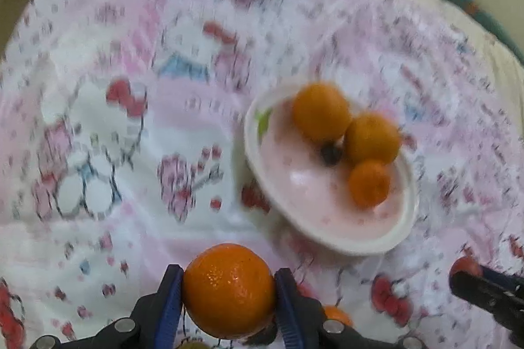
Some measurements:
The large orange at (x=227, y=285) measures 3.8 cm across.
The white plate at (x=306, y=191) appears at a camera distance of 24.3 cm.
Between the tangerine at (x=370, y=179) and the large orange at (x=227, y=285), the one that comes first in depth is the large orange.
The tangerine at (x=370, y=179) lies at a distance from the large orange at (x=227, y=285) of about 18.9 cm.
